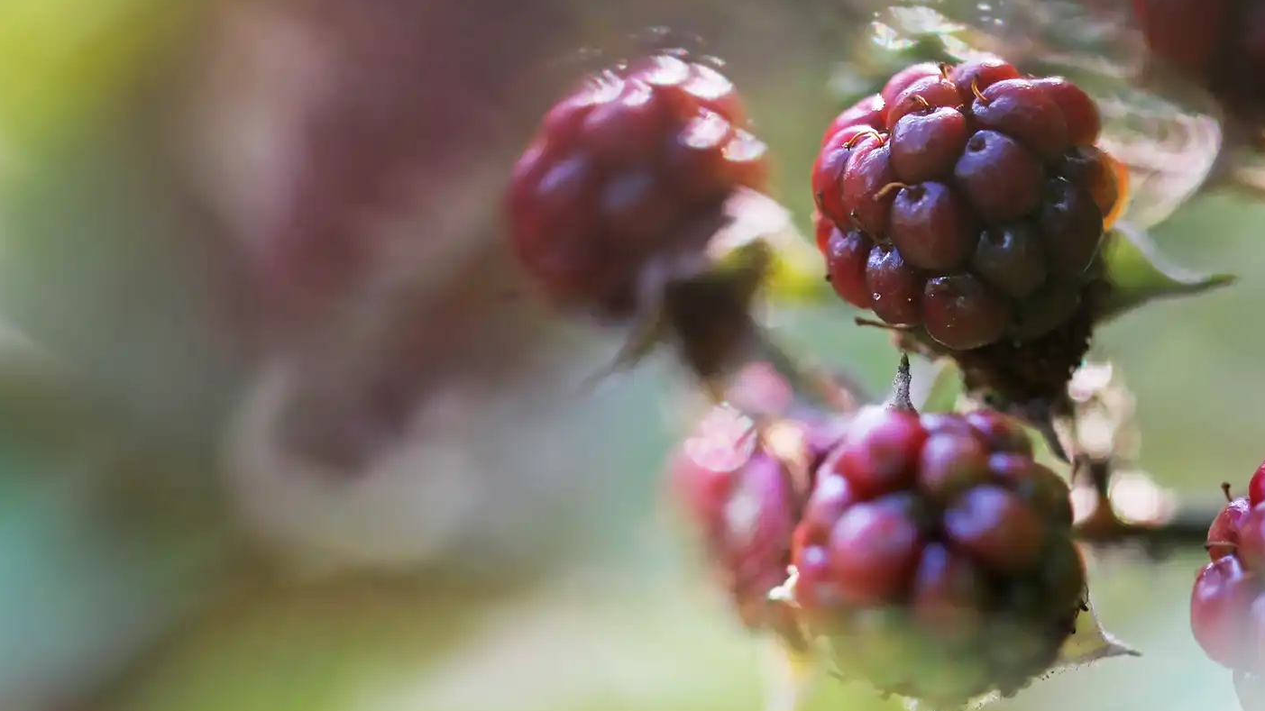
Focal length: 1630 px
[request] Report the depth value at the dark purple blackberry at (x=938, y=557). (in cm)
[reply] It's 7.4 centimetres away.
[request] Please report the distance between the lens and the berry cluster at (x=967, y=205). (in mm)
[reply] I'd estimate 77 millimetres.
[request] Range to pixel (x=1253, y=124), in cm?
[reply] Roughly 9.4 centimetres.
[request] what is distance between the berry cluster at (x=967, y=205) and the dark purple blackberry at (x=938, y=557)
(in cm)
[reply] I get 1.7 centimetres.
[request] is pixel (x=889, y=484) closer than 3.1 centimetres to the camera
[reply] nope
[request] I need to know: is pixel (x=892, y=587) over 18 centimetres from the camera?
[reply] nope
